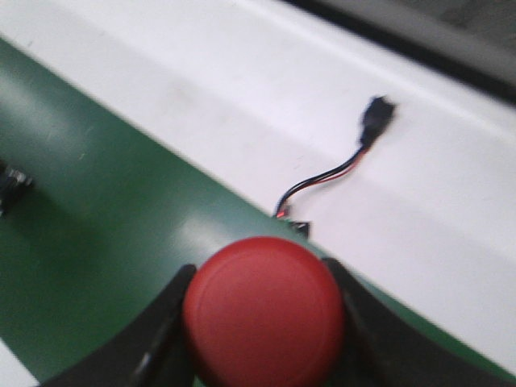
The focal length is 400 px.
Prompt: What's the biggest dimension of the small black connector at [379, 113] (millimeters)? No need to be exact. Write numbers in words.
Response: thirty-six millimetres

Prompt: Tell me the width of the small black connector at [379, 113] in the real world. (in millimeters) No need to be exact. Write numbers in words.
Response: nineteen millimetres

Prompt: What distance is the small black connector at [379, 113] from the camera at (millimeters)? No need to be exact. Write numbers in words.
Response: two hundred ninety-eight millimetres

